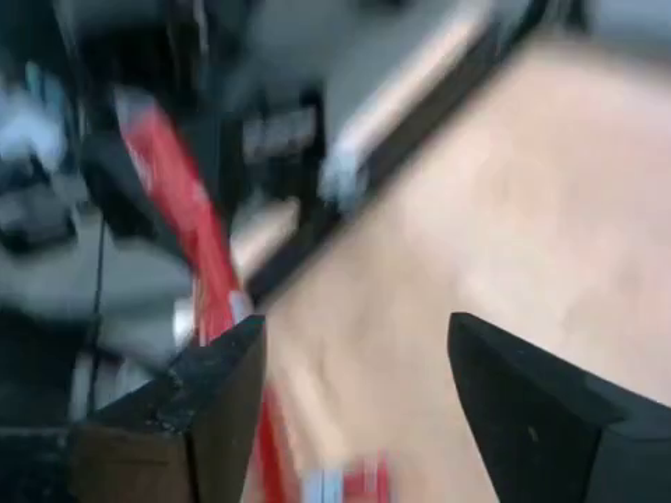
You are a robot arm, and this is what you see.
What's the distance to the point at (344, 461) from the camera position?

0.471 meters

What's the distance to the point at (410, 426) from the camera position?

0.447 meters

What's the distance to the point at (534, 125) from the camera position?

0.537 meters

